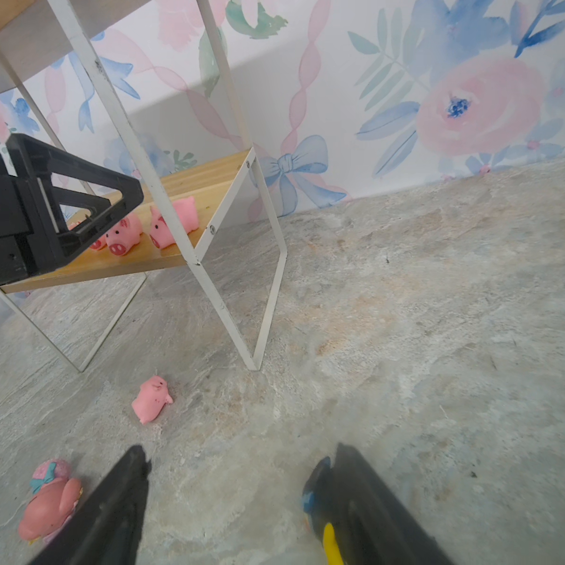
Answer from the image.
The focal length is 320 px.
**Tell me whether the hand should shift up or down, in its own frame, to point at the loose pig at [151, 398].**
down

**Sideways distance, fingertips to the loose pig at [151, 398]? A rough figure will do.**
left: 105 millimetres

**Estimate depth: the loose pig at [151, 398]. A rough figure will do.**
350 millimetres

